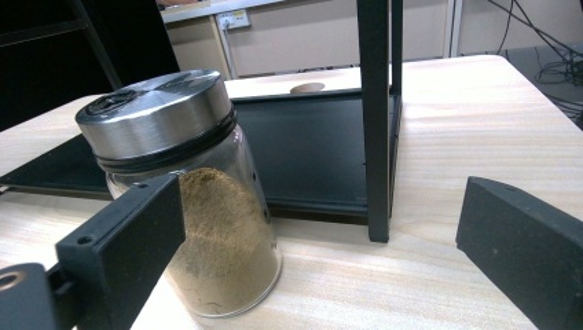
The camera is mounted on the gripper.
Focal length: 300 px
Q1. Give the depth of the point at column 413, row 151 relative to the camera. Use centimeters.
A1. around 18.7 centimeters

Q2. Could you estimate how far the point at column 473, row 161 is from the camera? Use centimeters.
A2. around 16.8 centimeters

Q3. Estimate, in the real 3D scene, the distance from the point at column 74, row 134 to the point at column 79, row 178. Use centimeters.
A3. around 15.1 centimeters

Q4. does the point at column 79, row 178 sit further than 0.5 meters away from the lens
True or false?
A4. false

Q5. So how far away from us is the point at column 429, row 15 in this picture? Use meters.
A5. around 1.107 meters

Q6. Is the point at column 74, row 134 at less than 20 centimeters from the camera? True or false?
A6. false

